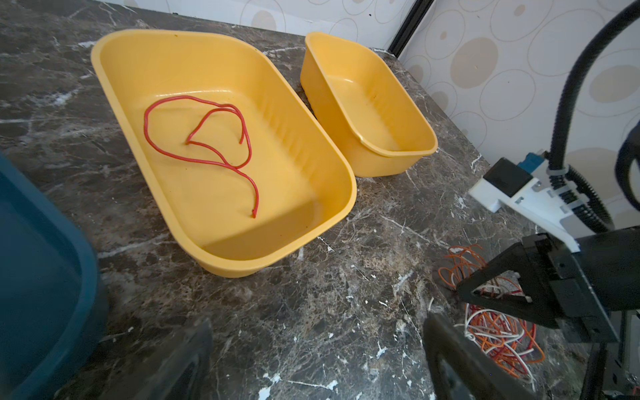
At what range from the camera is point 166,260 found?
0.606 feet

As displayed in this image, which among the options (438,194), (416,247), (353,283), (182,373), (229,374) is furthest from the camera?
(438,194)

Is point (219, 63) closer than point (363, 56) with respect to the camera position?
Yes

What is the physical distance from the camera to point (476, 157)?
1.673ft

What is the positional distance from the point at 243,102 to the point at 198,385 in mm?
294

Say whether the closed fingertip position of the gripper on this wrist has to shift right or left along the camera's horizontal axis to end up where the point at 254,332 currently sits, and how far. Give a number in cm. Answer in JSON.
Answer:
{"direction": "left", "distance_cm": 5.1}

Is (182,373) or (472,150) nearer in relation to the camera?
(182,373)

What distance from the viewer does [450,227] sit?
35.1 centimetres

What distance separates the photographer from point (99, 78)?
17.1 cm

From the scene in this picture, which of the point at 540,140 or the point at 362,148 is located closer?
the point at 362,148

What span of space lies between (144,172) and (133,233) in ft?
0.225

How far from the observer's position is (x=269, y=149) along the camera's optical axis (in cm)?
28.2

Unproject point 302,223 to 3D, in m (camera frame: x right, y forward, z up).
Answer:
(-0.016, 0.246, -0.025)

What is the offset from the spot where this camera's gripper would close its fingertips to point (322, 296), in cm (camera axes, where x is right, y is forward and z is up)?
(0.6, 12.6, -3.8)

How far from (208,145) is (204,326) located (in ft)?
0.616

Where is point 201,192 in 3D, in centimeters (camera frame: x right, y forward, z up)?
(-11.4, 22.0, 0.7)

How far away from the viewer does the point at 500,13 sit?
1.653 feet

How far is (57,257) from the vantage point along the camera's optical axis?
0.505 ft

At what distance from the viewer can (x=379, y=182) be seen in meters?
0.338

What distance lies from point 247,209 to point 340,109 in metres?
0.158

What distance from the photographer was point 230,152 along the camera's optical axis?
25.7 cm

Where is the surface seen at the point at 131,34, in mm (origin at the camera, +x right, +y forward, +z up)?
(-171, 205, 141)

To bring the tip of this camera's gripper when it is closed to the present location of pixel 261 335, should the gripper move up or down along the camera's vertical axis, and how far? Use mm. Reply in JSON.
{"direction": "down", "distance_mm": 54}

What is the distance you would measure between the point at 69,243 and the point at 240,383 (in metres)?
0.137

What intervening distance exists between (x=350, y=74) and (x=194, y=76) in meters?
0.285

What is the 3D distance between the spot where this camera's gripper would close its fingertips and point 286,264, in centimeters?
13.2

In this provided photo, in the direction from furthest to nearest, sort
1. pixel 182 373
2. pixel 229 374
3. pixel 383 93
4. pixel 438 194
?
pixel 383 93 > pixel 438 194 > pixel 229 374 > pixel 182 373
